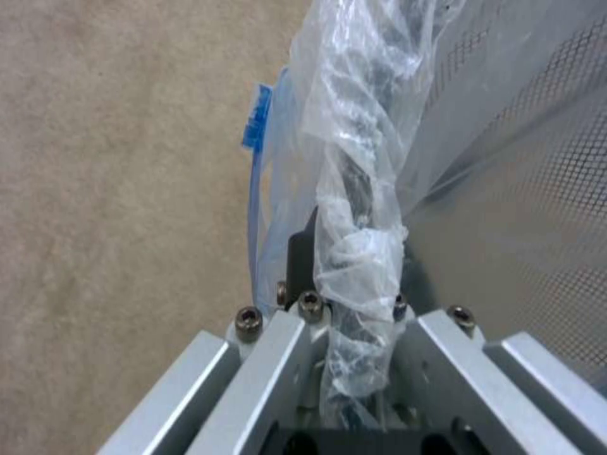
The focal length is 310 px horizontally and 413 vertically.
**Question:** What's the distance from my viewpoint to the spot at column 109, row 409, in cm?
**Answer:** 35.7 cm.

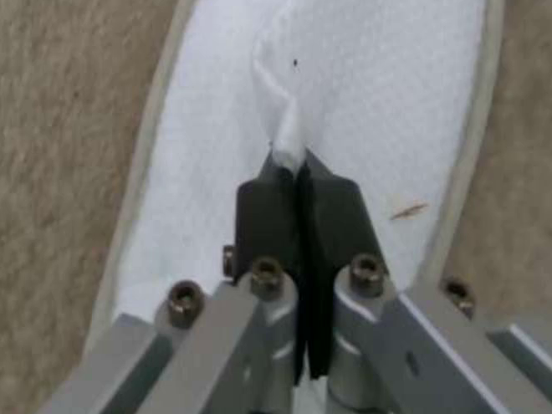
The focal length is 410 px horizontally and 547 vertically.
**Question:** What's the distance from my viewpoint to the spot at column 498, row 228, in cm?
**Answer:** 13.6 cm.

